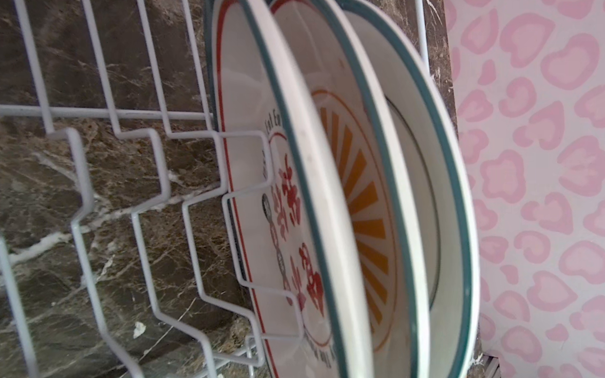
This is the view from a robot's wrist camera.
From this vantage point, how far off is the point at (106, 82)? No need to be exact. Roughly 204 mm.
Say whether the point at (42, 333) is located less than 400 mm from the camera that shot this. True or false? True.
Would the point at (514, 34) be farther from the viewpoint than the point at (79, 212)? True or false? True.
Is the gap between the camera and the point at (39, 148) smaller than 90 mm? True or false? False.
